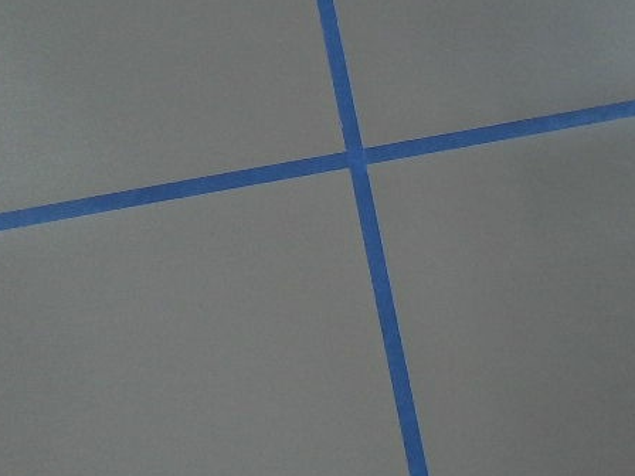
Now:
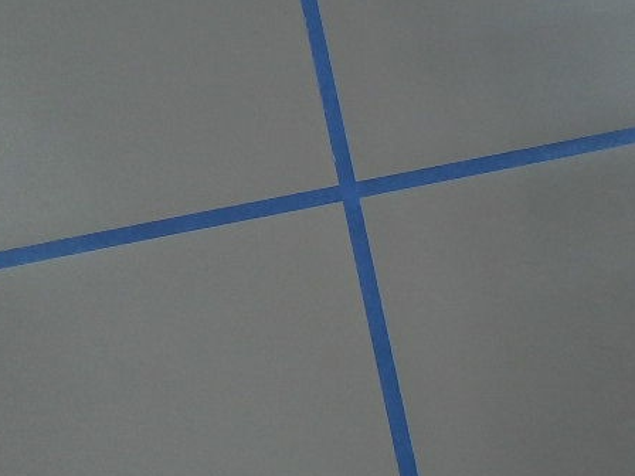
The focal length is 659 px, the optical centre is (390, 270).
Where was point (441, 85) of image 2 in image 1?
[450, 53]
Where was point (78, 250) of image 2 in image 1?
[82, 212]
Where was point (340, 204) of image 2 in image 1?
[347, 171]
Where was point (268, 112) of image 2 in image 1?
[275, 77]
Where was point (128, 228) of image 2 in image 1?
[132, 192]
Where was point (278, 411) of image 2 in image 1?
[282, 377]
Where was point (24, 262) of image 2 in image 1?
[28, 224]
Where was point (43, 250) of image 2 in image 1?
[46, 212]
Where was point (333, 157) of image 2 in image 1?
[340, 124]
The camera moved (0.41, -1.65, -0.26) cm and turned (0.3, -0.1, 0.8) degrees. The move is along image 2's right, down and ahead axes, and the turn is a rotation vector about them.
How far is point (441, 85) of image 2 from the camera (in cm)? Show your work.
Same point in image 1: (450, 53)
Lens distortion: small
Corrected for the turn = (450, 53) rotated by (-0.3, 0.1, -0.8) degrees = (448, 56)
Parallax in y = 56 − 85 = -29 px
Pixels from centre = 56 − 270 = -214 px
Depth = (focal length × move down − pixels from centre × move ahead) / parallax = (659 × (-1.65) − (-214) × (-0.26)) / (-29) = (-1087.35 − 55.64) / (-29) = -1142.99 / (-29) = 39.4 cm
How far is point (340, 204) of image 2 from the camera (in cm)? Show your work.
Same point in image 1: (347, 171)
Lens distortion: small
Corrected for the turn = (347, 171) rotated by (-0.3, 0.1, -0.8) degrees = (347, 175)
Parallax in y = 175 − 204 = -29 px
Pixels from centre = 175 − 270 = -95 px
Depth = (focal length × move down − pixels from centre × move ahead) / parallax = (659 × (-1.65) − (-95) × (-0.26)) / (-29) = (-1087.35 − 24.7) / (-29) = -1112.05 / (-29) = 38.3 cm
